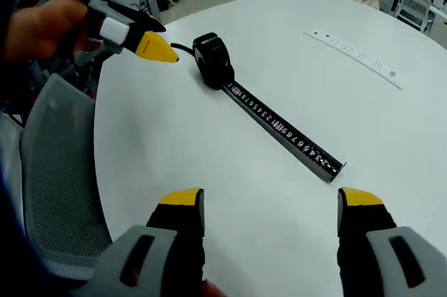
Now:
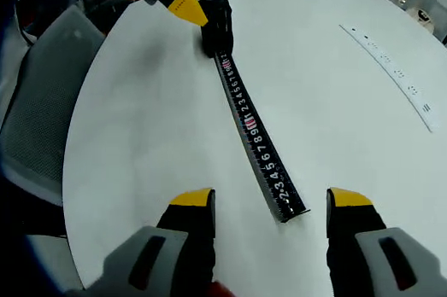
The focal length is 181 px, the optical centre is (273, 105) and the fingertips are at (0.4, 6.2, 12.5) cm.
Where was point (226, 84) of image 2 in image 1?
[245, 106]
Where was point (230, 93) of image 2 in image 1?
[252, 111]
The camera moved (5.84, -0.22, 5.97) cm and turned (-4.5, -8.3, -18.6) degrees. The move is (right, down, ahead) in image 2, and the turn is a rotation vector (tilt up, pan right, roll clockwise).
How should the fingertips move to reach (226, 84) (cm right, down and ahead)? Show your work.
In image 1: (245, 106)
Lens distortion: small
Without the rotation = (245, 106) rotated by (4.5, 8.3, 18.6) degrees = (274, 87)
Parallax in x = 274 − 226 = 48 px
Pixels from centre = 274 − 273 = 1 px
Depth = (focal length × move right − pixels from centre × move ahead) / parallax = (181 × 5.84 − 1 × 5.97) / 48 = (1057.04 − 5.97) / 48 = 1051.07 / 48 = 21.9 cm
Right of the camera ≈ -5.9 cm
Down from the camera ≈ -2.6 cm
Offset = (right, down, depth) − fingertips = (-5.9, -2.6, 21.9) − (0.4, 6.2, 12.5) = (-6.3, -8.8, 9.4) cm
Would closing now pinch that exact spot? no
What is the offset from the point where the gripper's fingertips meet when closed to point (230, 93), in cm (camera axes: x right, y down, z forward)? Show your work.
In image 1: (252, 111)
Lens distortion: small
Without the rotation = (252, 111) rotated by (4.5, 8.3, 18.6) degrees = (279, 94)
Parallax in x = 279 − 230 = 49 px
Pixels from centre = 279 − 273 = 6 px
Depth = (focal length × move right − pixels from centre × move ahead) / parallax = (181 × 5.84 − 6 × 5.97) / 49 = (1057.04 − 35.82) / 49 = 1021.22 / 49 = 20.8 cm
Right of the camera ≈ -5.1 cm
Down from the camera ≈ -1.4 cm
Offset = (right, down, depth) − fingertips = (-5.1, -1.4, 20.8) − (0.4, 6.2, 12.5) = (-5.5, -7.6, 8.3) cm
Would closing now pinch that exact spot? no
